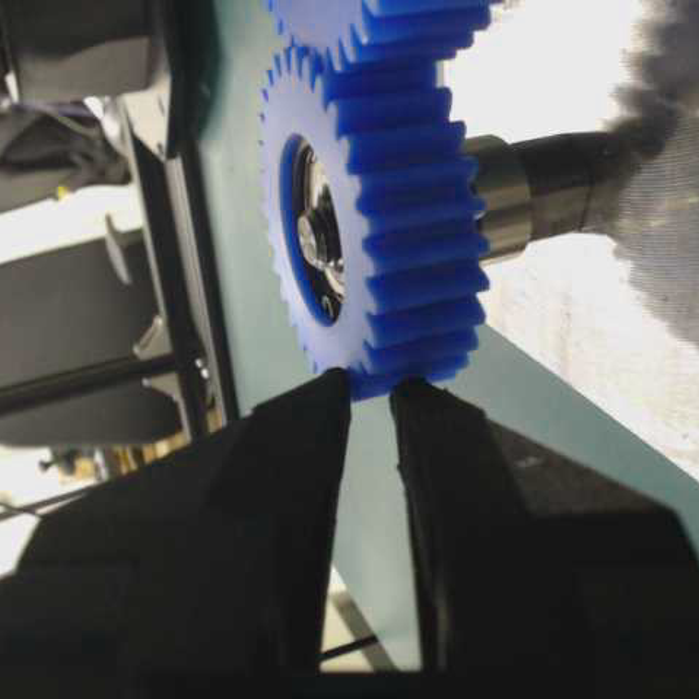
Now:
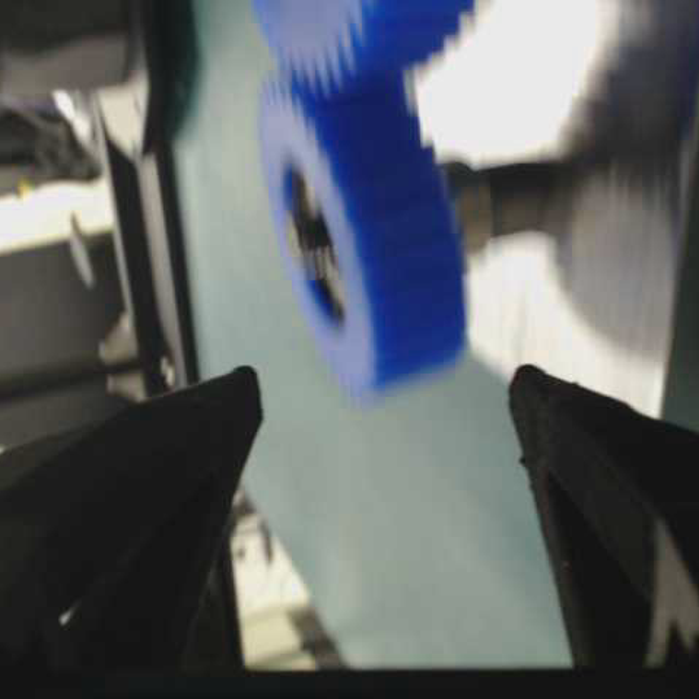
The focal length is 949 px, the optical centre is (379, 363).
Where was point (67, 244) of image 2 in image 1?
[103, 242]
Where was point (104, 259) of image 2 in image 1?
[138, 258]
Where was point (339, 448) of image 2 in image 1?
[375, 451]
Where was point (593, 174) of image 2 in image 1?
[645, 154]
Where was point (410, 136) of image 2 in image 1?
[435, 112]
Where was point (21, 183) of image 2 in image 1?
[58, 186]
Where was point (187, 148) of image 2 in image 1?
[213, 147]
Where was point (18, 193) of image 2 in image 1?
[56, 196]
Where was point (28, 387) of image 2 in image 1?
[63, 391]
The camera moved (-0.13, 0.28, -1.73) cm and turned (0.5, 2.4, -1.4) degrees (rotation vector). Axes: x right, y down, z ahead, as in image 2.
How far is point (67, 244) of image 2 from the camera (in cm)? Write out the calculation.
Match in image 1: (103, 242)
Lens distortion: small
Without the rotation = (103, 242) rotated by (-0.5, -2.4, 1.4) degrees = (63, 242)
Shift in x = 63 - 67 = -4 px, too small to triangulate
Depth ≈ 170.5 cm
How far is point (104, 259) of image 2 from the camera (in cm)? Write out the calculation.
Match in image 1: (138, 258)
Lens distortion: small
Without the rotation = (138, 258) rotated by (-0.5, -2.4, 1.4) degrees = (98, 259)
Shift in x = 98 - 104 = -6 px, too small to triangulate
Depth ≈ 155.1 cm
